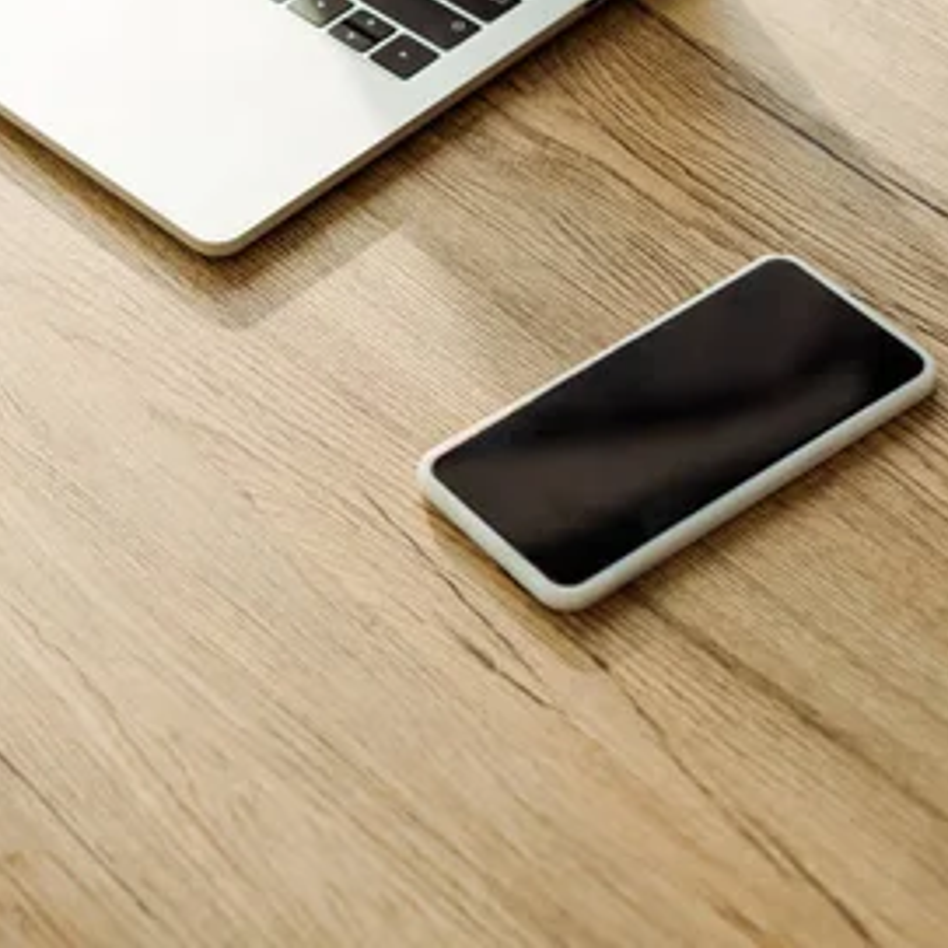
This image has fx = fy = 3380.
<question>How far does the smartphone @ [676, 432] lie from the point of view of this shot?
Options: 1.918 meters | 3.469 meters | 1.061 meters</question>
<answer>1.061 meters</answer>
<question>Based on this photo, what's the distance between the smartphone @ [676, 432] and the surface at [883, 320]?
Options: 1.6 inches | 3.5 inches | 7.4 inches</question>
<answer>3.5 inches</answer>
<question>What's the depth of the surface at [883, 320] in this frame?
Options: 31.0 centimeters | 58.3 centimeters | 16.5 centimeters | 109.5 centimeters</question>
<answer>109.5 centimeters</answer>
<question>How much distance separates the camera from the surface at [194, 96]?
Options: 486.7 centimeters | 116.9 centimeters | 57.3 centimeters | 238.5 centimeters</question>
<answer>116.9 centimeters</answer>
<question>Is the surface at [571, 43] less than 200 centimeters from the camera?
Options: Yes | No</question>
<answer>Yes</answer>
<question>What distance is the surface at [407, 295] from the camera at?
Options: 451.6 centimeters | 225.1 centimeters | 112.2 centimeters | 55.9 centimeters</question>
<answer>112.2 centimeters</answer>
